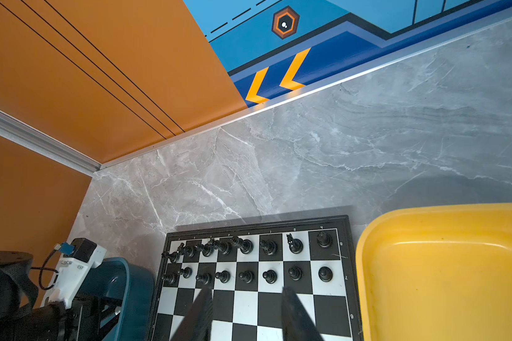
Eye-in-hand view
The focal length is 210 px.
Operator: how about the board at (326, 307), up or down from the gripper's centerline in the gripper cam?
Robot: down
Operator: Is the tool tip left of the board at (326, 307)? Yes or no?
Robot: Yes.
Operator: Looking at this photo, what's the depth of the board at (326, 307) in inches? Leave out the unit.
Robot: 9.2
